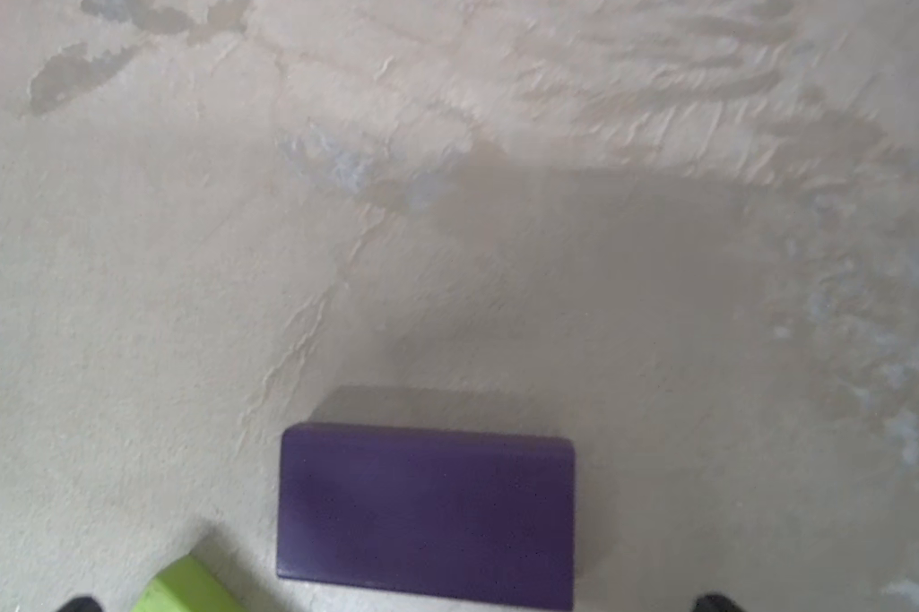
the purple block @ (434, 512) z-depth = 12.2cm.
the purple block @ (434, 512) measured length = 6.0cm.
